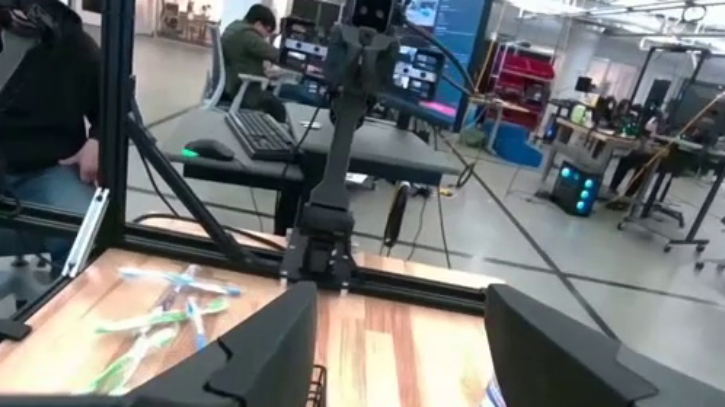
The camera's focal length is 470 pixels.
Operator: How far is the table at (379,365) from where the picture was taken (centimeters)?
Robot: I'd estimate 67 centimeters.
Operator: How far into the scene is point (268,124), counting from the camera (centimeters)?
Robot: Close to 146 centimeters.
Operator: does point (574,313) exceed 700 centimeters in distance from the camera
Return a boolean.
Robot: False
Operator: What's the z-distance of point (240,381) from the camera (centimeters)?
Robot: That's 6 centimeters.
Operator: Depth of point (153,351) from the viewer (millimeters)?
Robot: The camera is 591 millimeters from point (153,351).
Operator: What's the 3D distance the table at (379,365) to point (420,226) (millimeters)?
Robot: About 2958 millimeters apart.
